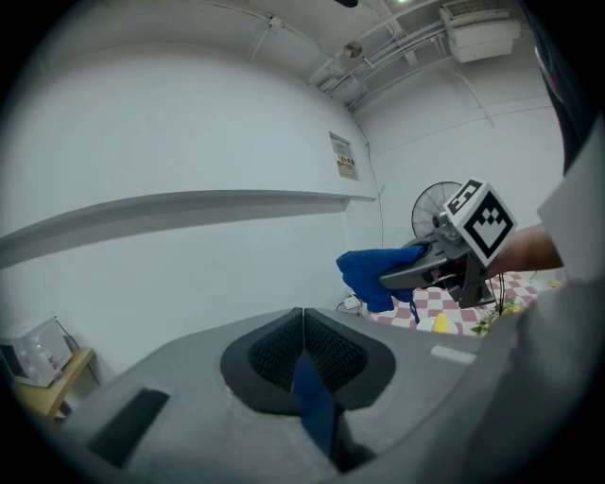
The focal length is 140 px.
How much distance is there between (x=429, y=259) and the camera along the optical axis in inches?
5.59

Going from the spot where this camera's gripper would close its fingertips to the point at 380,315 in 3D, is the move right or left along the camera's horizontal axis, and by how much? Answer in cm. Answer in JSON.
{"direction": "right", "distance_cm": 33.9}

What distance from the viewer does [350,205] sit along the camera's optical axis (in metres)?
1.54

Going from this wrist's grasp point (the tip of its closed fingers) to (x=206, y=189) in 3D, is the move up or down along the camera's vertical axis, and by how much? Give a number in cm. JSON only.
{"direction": "up", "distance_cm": 30.6}

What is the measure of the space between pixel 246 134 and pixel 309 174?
0.54 meters

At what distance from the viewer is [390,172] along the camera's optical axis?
5.481 feet

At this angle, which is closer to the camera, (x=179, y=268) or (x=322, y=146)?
(x=179, y=268)

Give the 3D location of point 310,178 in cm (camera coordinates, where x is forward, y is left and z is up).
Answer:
(107.2, -5.8, 49.1)

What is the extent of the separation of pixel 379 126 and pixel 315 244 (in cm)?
199.2

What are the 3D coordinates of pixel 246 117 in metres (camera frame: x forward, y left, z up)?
(0.741, 0.380, 0.820)

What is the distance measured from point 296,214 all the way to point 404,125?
1.93 m

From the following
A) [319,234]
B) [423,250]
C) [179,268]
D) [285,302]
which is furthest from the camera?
[319,234]

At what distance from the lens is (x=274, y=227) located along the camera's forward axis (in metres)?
1.02

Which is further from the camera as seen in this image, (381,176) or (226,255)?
(381,176)

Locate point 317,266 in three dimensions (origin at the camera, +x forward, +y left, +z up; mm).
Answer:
(1265, -125, -234)

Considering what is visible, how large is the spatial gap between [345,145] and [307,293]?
1.76 m

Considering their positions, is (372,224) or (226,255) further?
(372,224)

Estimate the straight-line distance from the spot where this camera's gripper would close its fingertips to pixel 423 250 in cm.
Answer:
16.3

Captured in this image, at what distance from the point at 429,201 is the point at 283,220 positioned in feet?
4.83

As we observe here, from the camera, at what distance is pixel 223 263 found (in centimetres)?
78.3

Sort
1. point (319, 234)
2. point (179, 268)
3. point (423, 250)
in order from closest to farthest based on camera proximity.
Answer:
point (423, 250) → point (179, 268) → point (319, 234)

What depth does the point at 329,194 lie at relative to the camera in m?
1.24

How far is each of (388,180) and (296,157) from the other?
144.6cm

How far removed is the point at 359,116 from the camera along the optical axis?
1.75 meters

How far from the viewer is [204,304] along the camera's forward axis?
2.258ft

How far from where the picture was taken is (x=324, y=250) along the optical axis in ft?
4.38

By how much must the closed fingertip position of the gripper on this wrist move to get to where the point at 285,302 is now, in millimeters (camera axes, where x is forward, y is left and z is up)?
(922, 147, -420)
